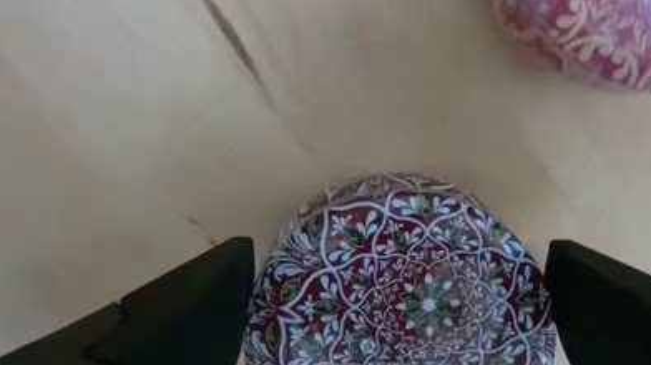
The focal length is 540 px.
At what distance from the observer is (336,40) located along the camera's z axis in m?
0.135

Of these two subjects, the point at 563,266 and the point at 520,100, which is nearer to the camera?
the point at 563,266

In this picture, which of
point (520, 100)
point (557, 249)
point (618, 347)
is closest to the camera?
point (618, 347)

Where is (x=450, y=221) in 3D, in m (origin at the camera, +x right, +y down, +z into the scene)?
(0.024, 0.007, 0.103)

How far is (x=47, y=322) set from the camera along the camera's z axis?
0.153 m

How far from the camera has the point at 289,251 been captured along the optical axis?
0.105 meters

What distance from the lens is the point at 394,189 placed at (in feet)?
0.345

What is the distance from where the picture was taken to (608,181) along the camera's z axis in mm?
140

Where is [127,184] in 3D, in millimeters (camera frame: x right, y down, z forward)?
(-52, 1, 144)

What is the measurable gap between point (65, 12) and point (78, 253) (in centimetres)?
6.3

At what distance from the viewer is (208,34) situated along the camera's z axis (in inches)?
5.36

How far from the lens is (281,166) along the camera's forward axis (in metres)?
0.142

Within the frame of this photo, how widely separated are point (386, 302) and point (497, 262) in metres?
0.023

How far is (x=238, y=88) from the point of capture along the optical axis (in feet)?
0.454

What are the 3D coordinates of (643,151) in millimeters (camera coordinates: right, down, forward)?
(85, -8, 139)

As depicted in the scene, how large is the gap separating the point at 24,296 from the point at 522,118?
14.3 centimetres

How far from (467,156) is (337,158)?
0.112ft

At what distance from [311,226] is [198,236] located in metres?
0.053

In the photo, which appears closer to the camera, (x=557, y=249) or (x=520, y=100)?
(x=557, y=249)

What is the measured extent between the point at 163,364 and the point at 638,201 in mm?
128

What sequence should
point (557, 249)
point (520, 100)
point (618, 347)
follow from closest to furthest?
point (618, 347) → point (557, 249) → point (520, 100)

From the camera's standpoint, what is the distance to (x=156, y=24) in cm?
13.6

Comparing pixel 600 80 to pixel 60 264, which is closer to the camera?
pixel 600 80
